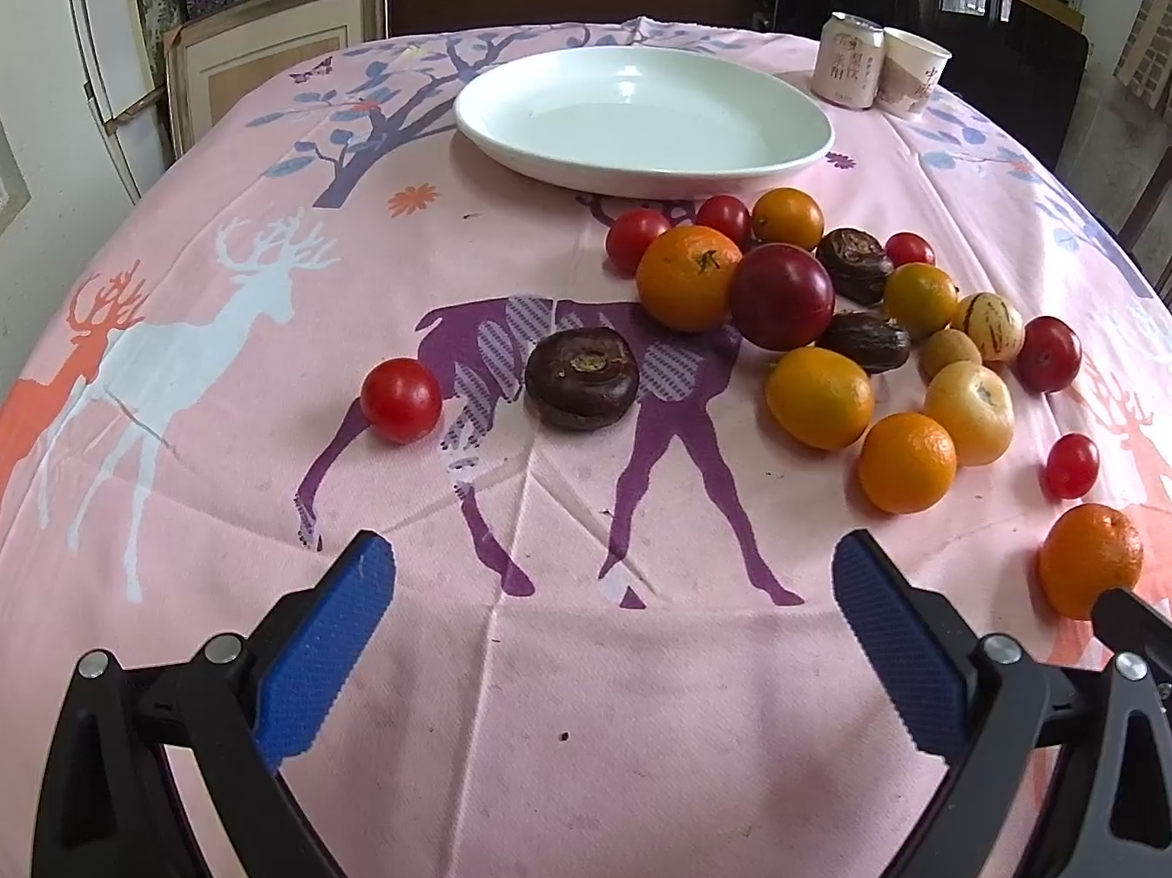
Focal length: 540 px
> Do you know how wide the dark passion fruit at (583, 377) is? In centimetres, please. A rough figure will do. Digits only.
4
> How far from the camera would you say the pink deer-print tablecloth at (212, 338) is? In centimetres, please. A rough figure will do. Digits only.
21
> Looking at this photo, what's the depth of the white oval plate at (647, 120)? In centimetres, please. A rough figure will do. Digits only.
36
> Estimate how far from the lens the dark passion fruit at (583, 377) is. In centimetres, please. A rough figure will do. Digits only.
19
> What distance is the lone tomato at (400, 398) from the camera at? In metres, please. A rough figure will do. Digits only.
0.17
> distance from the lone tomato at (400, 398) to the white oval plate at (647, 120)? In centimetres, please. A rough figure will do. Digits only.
29
